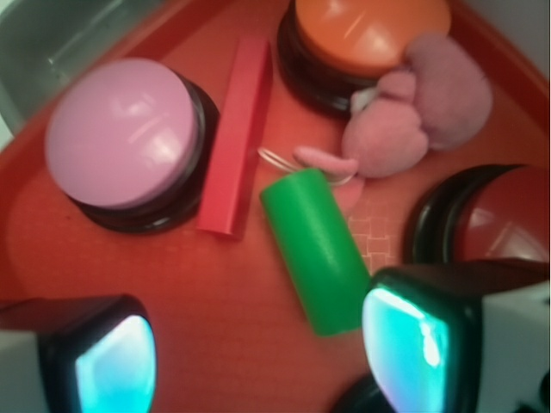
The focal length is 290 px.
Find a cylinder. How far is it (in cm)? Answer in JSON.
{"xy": [315, 249], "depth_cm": 10.2}
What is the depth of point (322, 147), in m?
0.140
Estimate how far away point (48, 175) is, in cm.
15.3
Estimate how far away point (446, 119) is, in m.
0.102
